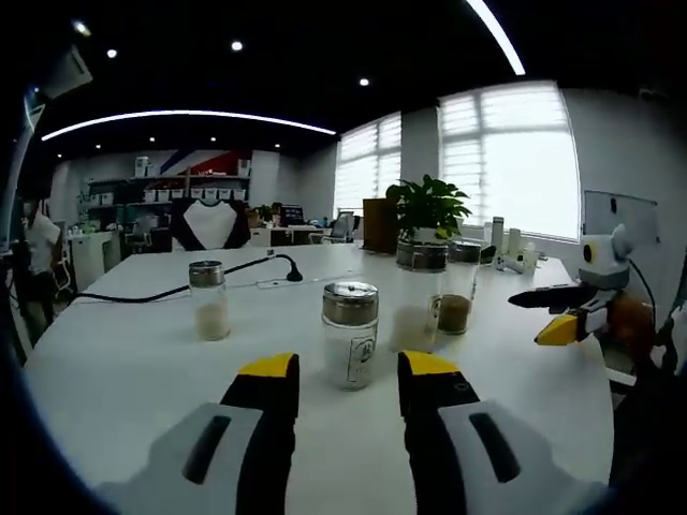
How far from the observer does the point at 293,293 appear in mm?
416

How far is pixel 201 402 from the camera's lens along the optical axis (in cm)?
12.0

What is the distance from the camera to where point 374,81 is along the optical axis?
96.25 inches

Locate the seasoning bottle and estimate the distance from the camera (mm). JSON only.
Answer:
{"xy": [350, 334], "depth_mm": 156}

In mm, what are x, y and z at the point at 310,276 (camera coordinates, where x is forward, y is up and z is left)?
(552, -54, 100)

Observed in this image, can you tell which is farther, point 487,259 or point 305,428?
point 487,259

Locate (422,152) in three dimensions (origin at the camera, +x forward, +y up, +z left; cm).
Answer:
(268.4, 135.7, -95.1)

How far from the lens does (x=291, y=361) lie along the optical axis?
99 millimetres

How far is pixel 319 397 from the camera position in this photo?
15.7 centimetres

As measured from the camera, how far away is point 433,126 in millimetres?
2483

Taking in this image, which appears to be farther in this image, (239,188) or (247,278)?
(239,188)

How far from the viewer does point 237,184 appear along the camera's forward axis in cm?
442.9

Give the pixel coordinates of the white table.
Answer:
[129,354]

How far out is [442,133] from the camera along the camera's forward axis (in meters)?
2.440

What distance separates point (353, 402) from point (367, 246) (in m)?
0.946

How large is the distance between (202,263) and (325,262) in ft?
1.699

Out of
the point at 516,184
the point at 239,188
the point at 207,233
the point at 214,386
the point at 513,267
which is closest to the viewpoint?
the point at 214,386

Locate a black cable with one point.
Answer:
(156,296)

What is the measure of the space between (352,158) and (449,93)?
2.225 m

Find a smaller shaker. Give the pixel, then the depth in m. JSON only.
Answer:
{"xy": [209, 302], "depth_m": 0.210}

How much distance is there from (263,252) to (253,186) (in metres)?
4.457
